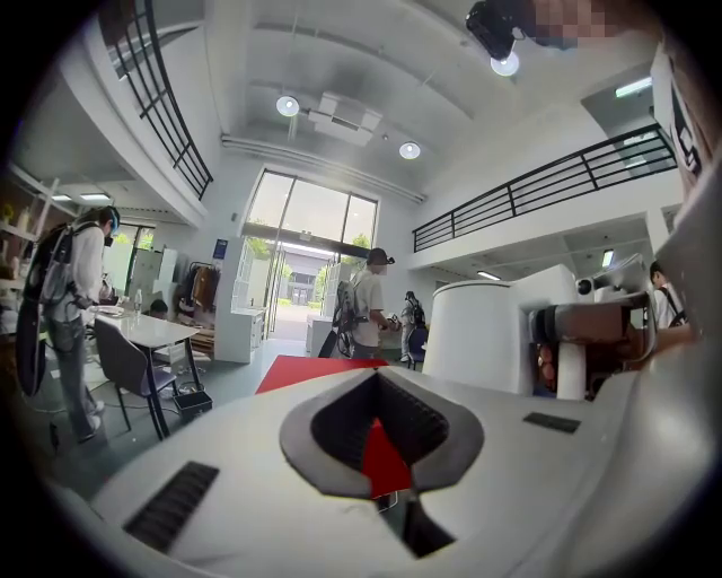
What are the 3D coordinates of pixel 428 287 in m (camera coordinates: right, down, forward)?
(1.943, 0.051, 5.507)

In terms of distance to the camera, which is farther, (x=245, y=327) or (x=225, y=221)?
(x=225, y=221)

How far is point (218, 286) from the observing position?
283.3 cm

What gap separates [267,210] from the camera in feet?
12.245

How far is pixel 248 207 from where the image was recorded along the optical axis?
340.0cm

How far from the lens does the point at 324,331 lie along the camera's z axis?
3079 millimetres

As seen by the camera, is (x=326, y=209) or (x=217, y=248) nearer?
(x=217, y=248)

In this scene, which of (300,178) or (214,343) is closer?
(214,343)

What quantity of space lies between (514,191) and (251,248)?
514.5 centimetres

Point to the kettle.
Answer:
(485, 334)

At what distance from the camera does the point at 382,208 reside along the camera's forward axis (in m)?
4.933

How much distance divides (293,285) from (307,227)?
1546 millimetres

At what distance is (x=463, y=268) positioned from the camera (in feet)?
16.326

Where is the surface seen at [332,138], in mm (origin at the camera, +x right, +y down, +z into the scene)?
(-1046, -4097, 3785)

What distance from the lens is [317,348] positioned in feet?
9.787

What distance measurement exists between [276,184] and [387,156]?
3.236 metres

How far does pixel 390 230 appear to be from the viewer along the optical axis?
4.992 meters

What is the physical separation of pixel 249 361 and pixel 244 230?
9.955 feet
